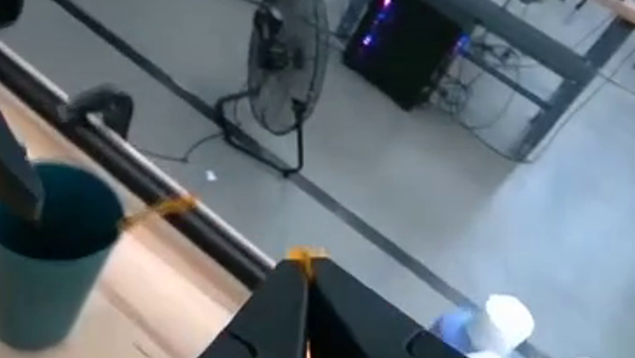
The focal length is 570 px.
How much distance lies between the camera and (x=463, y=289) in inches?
80.58

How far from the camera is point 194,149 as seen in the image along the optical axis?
1.965m

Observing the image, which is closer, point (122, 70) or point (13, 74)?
point (13, 74)

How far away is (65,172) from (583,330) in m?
2.242

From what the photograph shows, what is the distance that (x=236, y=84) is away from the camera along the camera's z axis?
239.1cm

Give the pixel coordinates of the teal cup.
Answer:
(46, 252)

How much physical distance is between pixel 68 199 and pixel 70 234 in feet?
0.080

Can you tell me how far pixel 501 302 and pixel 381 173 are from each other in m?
2.059

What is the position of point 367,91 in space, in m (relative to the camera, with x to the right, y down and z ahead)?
(0.240, -0.439, 2.886)

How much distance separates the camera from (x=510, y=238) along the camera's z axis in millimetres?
2442

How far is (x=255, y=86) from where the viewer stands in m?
2.082

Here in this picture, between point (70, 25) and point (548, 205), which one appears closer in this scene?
point (70, 25)

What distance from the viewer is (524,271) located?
2.299 m

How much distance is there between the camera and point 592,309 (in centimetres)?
230.6

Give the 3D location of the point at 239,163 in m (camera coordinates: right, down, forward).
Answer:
(-0.284, -0.057, 2.015)

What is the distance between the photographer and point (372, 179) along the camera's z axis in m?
2.312

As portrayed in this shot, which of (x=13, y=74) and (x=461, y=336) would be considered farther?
(x=13, y=74)

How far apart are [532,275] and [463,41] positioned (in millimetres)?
1106
